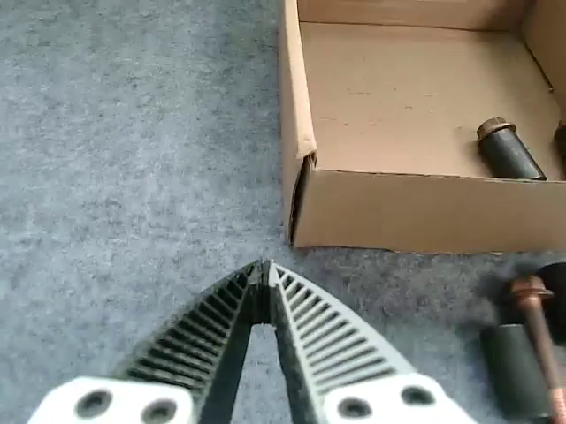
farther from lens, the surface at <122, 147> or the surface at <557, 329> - the surface at <122, 147>
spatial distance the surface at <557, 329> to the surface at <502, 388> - 4 cm
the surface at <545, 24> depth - 26 cm
